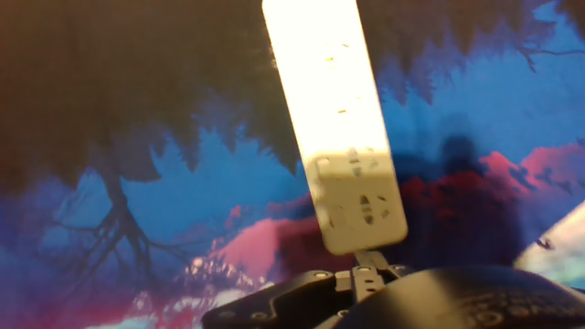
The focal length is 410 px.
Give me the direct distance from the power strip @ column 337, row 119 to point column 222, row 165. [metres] 0.112 metres
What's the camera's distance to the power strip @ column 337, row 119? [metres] 0.336 metres
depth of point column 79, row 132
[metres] 0.364 metres
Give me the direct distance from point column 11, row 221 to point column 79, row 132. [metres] 0.105 metres
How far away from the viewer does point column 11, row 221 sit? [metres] 0.374 metres
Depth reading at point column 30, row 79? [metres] 0.358 metres
